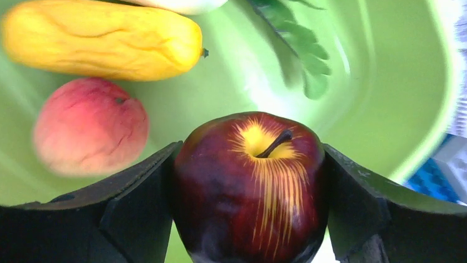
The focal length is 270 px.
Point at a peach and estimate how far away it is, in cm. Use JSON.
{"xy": [90, 126], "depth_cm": 14.6}
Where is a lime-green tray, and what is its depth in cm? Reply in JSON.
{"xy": [388, 87], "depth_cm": 20.2}
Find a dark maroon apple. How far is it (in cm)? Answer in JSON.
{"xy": [250, 187], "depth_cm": 9.1}
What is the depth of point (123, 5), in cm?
15.5
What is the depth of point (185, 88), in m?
0.209
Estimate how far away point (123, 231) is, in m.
0.080
